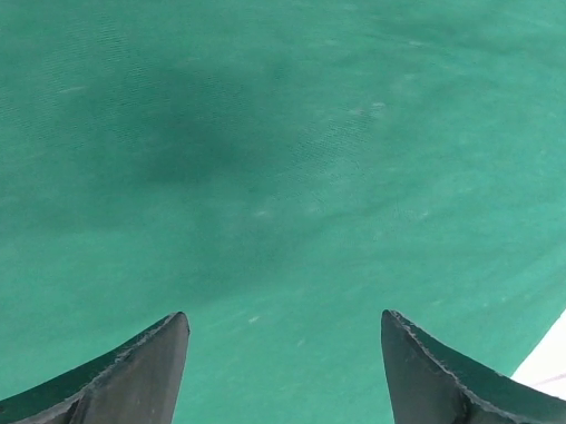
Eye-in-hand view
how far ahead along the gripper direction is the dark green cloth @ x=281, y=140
Looks like 6 cm.
